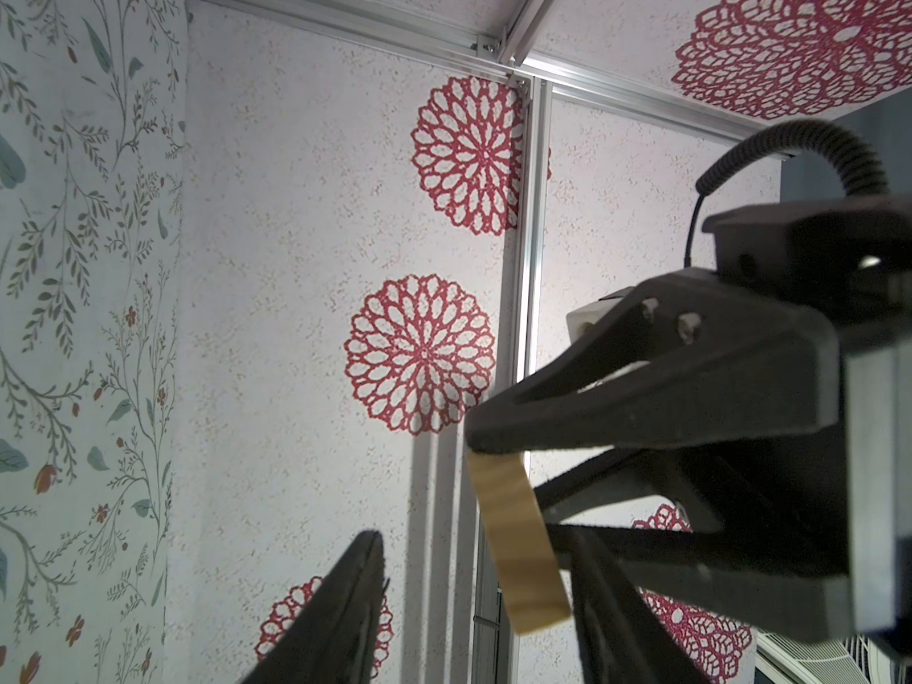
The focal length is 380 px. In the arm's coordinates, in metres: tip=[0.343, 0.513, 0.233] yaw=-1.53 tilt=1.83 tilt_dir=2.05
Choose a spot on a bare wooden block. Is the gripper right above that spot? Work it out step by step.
Bare wooden block: at (536, 599)
Spot straight below the gripper: (472, 551)
Offset right in the picture ≈ 0.012 m
Offset up in the picture ≈ 0.006 m, after correcting for the viewing angle (in raw pixels, the point is below the landing spot)
Picture right, in the arm's axes = (cos(yaw), sin(yaw)) = (cos(-1.53), sin(-1.53)) = (0.041, -0.999)
Picture up, in the arm's axes = (-sin(yaw), cos(yaw)) = (0.999, 0.041)
Move = offset right × picture right + offset up × picture up = 0.012 × (0.041, -0.999) + 0.006 × (0.999, 0.041) = (0.006, -0.012) m
New position = tip + move = (0.343, 0.513) + (0.006, -0.012) = (0.349, 0.501) m
Distance to move = √(0.006² + (-0.012)²) = 0.013 m
Lined up (within 0.02 m)? 0.013 < 0.02, so yes
